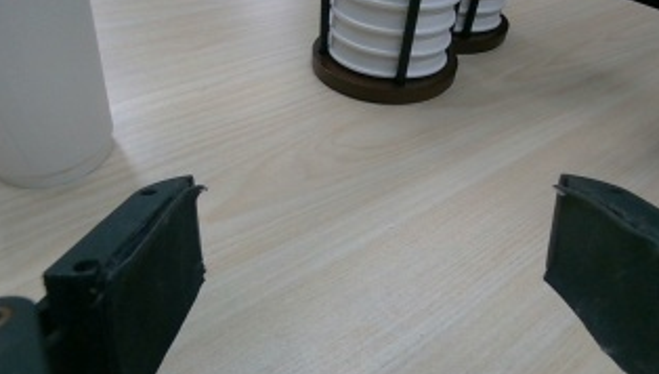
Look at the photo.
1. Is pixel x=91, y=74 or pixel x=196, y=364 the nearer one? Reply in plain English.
It's pixel x=196, y=364.
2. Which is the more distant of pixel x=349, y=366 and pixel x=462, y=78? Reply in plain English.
Pixel x=462, y=78 is further away.
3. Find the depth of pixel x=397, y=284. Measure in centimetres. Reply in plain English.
19.8 cm from the camera.
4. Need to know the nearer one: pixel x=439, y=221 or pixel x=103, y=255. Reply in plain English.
Pixel x=103, y=255 is nearer.
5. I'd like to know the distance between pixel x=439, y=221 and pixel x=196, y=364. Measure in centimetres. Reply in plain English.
Looks like 12.7 cm.
